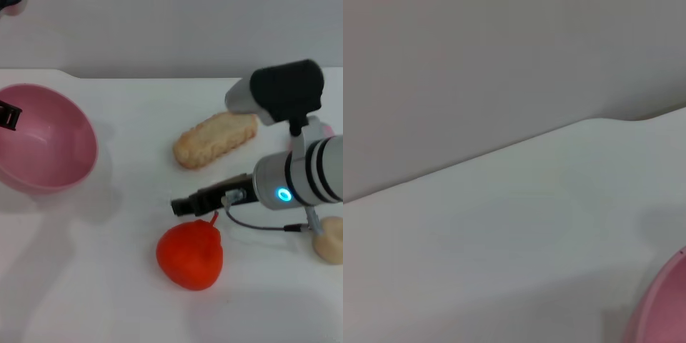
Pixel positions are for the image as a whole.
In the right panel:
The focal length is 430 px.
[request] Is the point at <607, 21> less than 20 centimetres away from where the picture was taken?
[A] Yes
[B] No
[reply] [B] No
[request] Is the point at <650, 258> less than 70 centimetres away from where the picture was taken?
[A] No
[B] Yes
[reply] [B] Yes
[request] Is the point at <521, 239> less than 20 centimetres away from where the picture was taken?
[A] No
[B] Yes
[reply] [A] No
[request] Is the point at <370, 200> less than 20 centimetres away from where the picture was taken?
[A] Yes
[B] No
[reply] [B] No
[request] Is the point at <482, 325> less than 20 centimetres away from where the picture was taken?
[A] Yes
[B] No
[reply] [B] No
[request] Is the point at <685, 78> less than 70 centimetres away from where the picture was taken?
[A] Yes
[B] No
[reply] [A] Yes
